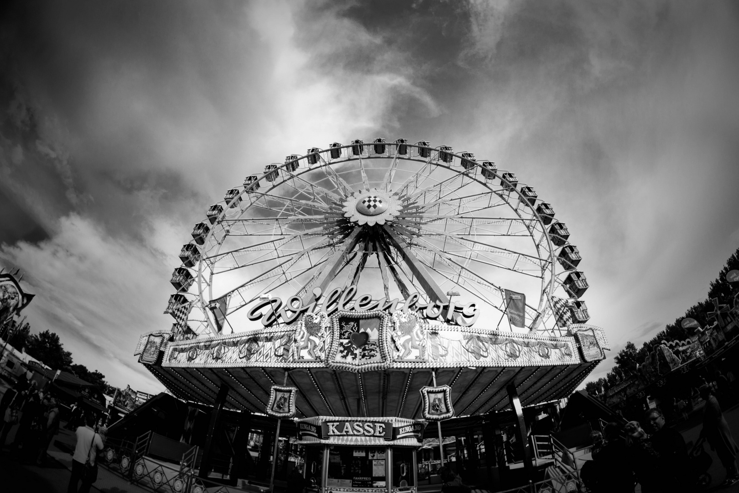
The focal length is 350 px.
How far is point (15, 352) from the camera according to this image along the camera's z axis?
3091 centimetres

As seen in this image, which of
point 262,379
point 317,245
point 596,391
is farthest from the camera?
point 596,391

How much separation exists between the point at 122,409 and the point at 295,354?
31913 millimetres

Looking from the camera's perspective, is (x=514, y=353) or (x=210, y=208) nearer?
(x=514, y=353)

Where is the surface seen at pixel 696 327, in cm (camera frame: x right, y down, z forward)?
(2903, 714, 3083)

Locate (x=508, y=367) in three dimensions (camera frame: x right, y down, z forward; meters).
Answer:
(5.59, 4.84, 13.95)

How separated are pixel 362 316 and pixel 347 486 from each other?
5.76 m

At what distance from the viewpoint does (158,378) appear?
61.2 ft

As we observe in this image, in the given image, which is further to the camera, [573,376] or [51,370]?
[51,370]

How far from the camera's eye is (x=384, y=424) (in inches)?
492

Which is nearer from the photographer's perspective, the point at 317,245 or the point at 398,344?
the point at 398,344

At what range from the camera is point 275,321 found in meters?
14.7

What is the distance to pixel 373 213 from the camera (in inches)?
846

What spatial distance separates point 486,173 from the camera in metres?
23.5

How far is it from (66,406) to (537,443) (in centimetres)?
3383

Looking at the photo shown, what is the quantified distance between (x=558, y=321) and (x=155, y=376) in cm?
2083

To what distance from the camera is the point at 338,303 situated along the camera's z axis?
14.7 m

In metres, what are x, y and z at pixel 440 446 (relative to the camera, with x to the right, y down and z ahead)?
(2.23, 6.27, 10.93)

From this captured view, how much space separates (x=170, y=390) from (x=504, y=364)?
19612 mm

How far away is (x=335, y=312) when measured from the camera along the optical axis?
14266 mm

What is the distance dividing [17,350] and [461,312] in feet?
136

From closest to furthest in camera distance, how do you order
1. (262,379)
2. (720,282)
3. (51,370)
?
(262,379) → (51,370) → (720,282)

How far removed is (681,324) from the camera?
104 feet
